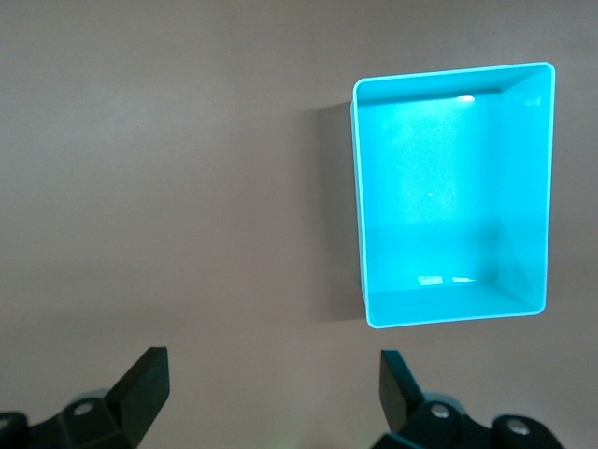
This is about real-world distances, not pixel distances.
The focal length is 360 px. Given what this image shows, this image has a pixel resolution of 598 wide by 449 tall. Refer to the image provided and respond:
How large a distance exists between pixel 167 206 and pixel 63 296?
9.28 inches

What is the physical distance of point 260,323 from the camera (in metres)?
0.594

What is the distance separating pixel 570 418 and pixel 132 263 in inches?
30.93

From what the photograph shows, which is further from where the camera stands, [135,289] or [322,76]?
[135,289]

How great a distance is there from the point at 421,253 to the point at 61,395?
0.658 metres

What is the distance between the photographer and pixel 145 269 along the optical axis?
0.578 meters

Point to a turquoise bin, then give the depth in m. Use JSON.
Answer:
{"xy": [451, 191], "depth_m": 0.551}

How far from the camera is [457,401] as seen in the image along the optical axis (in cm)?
61.6

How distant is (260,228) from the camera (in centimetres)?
56.5

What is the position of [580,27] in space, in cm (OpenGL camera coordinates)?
(39.5, 28.0, -50.8)

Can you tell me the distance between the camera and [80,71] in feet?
1.716

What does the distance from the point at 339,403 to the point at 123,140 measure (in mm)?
553

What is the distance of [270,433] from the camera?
2.076 ft

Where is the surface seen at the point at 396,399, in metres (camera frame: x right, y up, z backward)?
(0.032, -0.059, -0.121)

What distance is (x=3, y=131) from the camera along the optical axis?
539 mm

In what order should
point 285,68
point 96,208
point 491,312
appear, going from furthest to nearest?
point 96,208, point 285,68, point 491,312

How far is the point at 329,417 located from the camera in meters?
0.626

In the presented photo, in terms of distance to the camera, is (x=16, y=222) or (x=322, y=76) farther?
(x=16, y=222)
